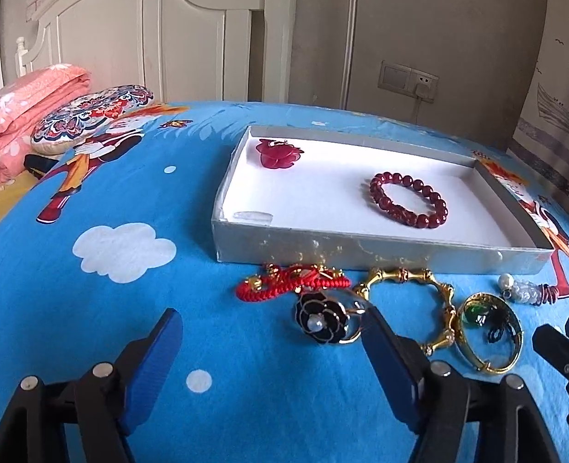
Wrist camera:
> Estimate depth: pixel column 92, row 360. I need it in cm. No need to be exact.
11 cm
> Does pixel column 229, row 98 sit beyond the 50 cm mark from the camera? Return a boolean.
true
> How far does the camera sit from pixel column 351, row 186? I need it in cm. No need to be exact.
26 cm
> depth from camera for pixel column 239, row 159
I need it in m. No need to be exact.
0.24 m
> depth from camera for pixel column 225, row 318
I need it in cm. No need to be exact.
15 cm
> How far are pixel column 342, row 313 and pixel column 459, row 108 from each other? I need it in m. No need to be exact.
0.85 m
